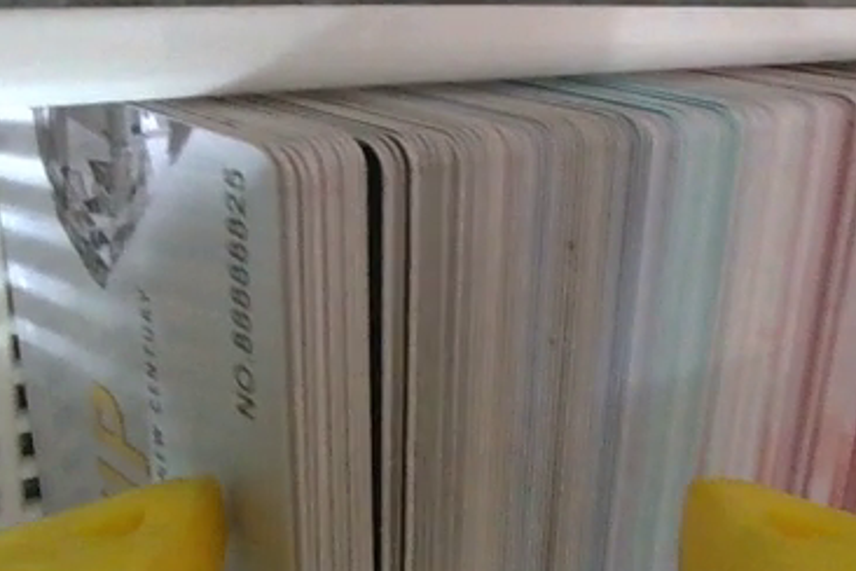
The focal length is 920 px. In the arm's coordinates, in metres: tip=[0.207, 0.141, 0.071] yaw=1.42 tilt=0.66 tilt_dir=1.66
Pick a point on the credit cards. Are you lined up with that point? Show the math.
Credit cards: pixel (630, 328)
Where the gripper would land if lowered straight down: (436, 502)
Error right in the image ≈ 0.028 m
Error up in the image ≈ 0.012 m
Image right, in the arm's axes = (cos(yaw), sin(yaw)) = (cos(1.42), sin(1.42)) = (0.150, 0.989)
Image up, in the arm's axes = (-sin(yaw), cos(yaw)) = (-0.989, 0.150)
Move = error right × image right + error up × image up = 0.028 × (0.150, 0.989) + 0.012 × (-0.989, 0.150) = (-0.008, 0.029) m
Target = tip + move = (0.207, 0.141) + (-0.008, 0.029) = (0.199, 0.170) m
Distance to move = √((-0.008)² + 0.029²) = 0.030 m
Lined up (within 0.02 m)? 0.030 ≥ 0.02, so no
